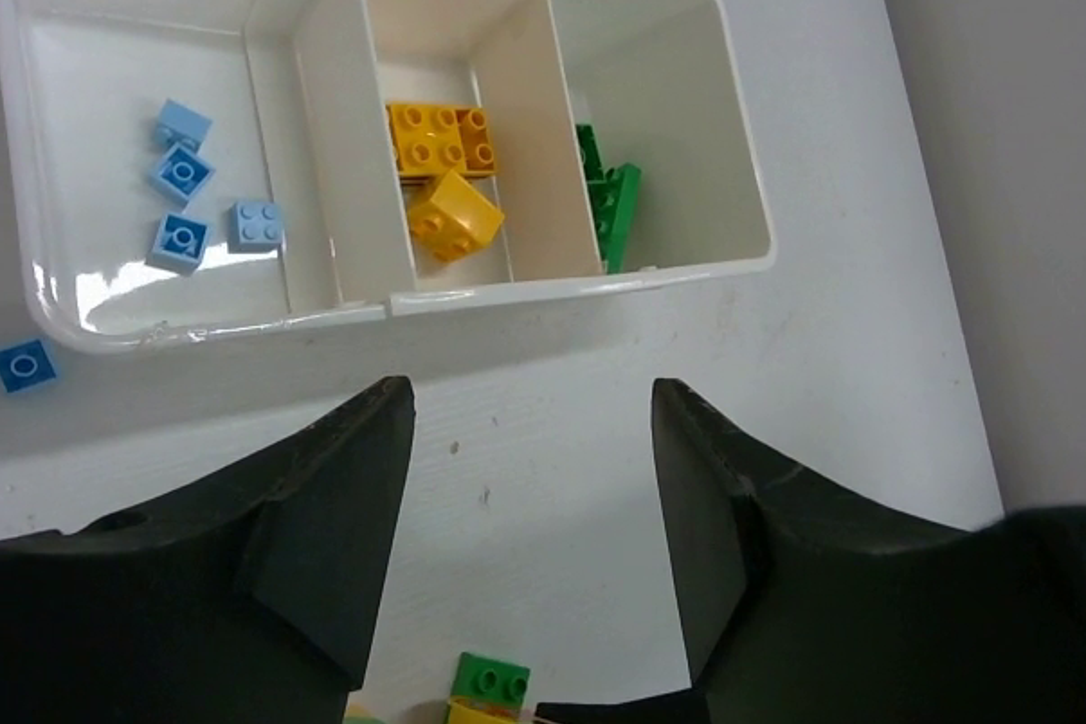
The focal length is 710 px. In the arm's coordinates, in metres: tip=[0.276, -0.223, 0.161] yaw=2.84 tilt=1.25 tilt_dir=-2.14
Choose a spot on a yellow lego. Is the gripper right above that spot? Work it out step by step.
Yellow lego: at (454, 220)
Spot straight below the gripper: (306, 447)
Gap right in the image ≈ 0.040 m
Gap up in the image ≈ 0.090 m
Image right, in the arm's axes = (cos(yaw), sin(yaw)) = (cos(2.84), sin(2.84)) = (-0.955, 0.297)
Image up, in the arm's axes = (-sin(yaw), cos(yaw)) = (-0.297, -0.955)
Move = gap right × image right + gap up × image up = 0.040 × (-0.955, 0.297) + 0.090 × (-0.297, -0.955) = (-0.065, -0.074) m
New position = tip + move = (0.276, -0.223) + (-0.065, -0.074) = (0.211, -0.297) m
Distance to move = √((-0.065)² + (-0.074)²) = 0.098 m
Lined up (within 0.02 m)? 0.098 ≥ 0.02, so no
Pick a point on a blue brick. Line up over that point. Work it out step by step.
Blue brick: at (179, 244)
Spot straight below the gripper: (306, 447)
Gap right in the image ≈ -0.055 m
Gap up in the image ≈ 0.066 m
Image right, in the arm's axes = (cos(yaw), sin(yaw)) = (cos(2.84), sin(2.84)) = (-0.955, 0.297)
Image up, in the arm's axes = (-sin(yaw), cos(yaw)) = (-0.297, -0.955)
Move = gap right × image right + gap up × image up = -0.055 × (-0.955, 0.297) + 0.066 × (-0.297, -0.955) = (0.033, -0.079) m
New position = tip + move = (0.276, -0.223) + (0.033, -0.079) = (0.309, -0.302) m
Distance to move = √(0.033² + (-0.079)²) = 0.086 m
Lined up already (within 0.02 m)? 0.086 ≥ 0.02, so no
